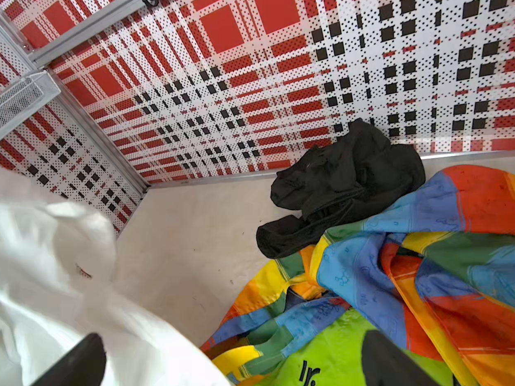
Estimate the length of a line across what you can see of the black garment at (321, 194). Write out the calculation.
True size ≈ 31.2 cm
Opposite edges: (256, 236), (401, 144)
Size in pixels = √((401 − 256)² + (236 − 144)²) = 172 px
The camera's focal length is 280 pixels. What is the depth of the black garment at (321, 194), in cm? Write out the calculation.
Distance = focal length × true size / size in pixels = 280 × 31.2 / 172 = 50.8 cm
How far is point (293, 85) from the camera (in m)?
0.591
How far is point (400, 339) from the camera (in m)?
0.306
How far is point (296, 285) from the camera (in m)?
0.454
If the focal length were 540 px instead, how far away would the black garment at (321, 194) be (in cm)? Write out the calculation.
Distance = focal length × true size / size in pixels = 540 × 31.2 / 172 = 98.0 cm
